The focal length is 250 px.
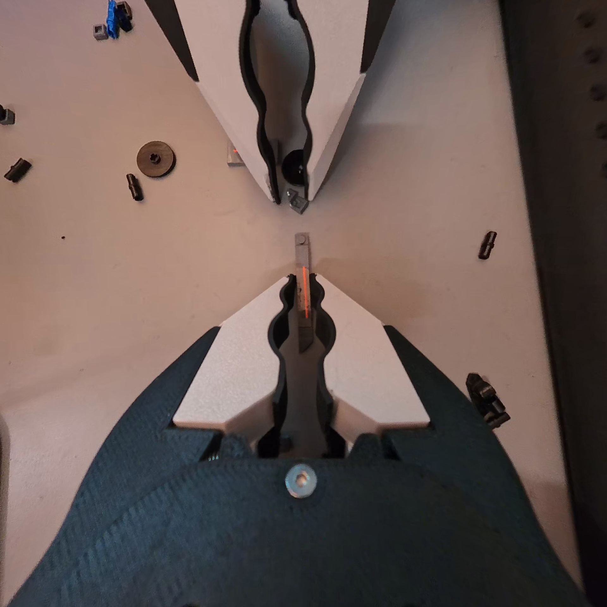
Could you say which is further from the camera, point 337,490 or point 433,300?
point 433,300

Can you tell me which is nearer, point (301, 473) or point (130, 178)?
point (301, 473)

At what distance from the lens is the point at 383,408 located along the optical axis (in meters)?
0.066

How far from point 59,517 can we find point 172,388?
162mm

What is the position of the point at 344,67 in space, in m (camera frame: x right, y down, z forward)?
(0.016, -0.091, 0.099)

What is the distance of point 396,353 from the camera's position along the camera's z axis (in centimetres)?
8.3

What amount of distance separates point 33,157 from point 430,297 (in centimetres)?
26.8

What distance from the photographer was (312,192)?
0.482 feet

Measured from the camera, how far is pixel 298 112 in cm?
16.3

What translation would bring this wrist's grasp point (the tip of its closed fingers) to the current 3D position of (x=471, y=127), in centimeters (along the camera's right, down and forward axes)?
(10.5, -9.4, 0.7)

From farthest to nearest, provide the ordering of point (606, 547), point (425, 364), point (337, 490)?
1. point (606, 547)
2. point (425, 364)
3. point (337, 490)

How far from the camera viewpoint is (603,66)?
137mm

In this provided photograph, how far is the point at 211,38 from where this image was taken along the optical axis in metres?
0.093

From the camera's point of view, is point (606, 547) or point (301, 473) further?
point (606, 547)

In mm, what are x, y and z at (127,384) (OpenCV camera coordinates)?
(-105, 48, 153)

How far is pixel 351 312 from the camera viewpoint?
10.2 cm

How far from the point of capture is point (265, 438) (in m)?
0.146

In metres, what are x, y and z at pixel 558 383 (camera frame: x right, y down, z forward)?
(0.141, 0.044, 0.141)

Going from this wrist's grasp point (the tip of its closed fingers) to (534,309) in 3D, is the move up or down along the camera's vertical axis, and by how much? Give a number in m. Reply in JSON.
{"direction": "down", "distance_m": 0.019}

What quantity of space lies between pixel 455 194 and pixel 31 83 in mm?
288

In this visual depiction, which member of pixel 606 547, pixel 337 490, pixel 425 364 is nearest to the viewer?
pixel 337 490

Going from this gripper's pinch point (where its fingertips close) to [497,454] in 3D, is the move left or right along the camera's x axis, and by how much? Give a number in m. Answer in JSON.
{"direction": "right", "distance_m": 0.043}

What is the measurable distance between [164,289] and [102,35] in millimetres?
177

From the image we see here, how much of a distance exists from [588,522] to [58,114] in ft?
1.285

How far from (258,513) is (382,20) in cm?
14.7

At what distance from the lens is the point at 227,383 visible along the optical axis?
7.3cm

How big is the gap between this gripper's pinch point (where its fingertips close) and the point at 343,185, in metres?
0.064
